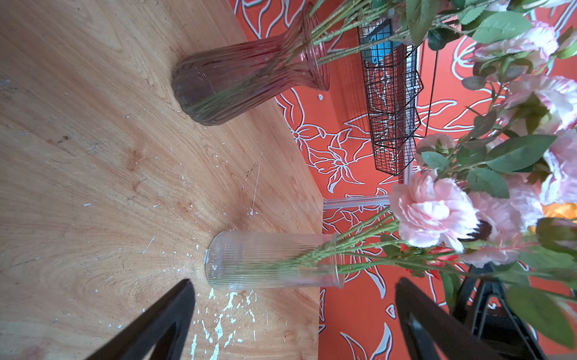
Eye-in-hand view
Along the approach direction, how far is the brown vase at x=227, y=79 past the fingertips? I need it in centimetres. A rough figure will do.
Roughly 24 centimetres.
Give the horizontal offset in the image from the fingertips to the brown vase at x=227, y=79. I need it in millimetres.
86 millimetres left.
